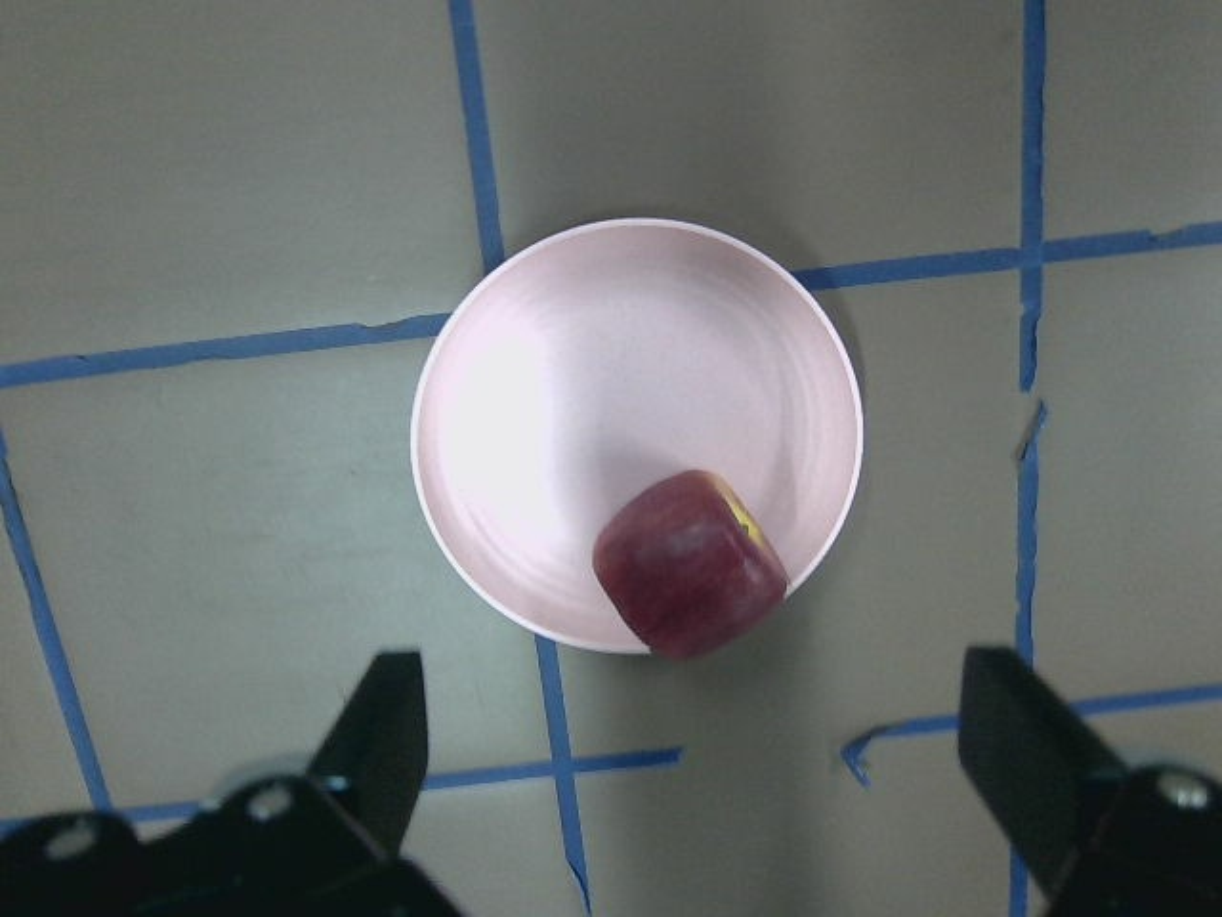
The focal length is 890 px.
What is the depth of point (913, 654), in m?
0.45
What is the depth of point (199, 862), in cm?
9.4
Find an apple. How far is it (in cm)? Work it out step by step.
Pixel: (688, 564)
Edges: (639, 496), (734, 637)
Size in the image = sqrt((734 - 639)^2 + (637 - 496)^2) = 170 px
True size ≈ 7.1 cm
Depth = focal length * true size / size in the image = 890 * 7.1 / 170 = 37.2 cm
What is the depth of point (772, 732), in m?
0.46
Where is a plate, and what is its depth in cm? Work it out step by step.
Pixel: (571, 421)
Edges: (424, 515), (843, 344)
Size in the image = sqrt((843 - 424)^2 + (515 - 344)^2) = 453 px
True size ≈ 19.5 cm
Depth = focal length * true size / size in the image = 890 * 19.5 / 453 = 38.3 cm
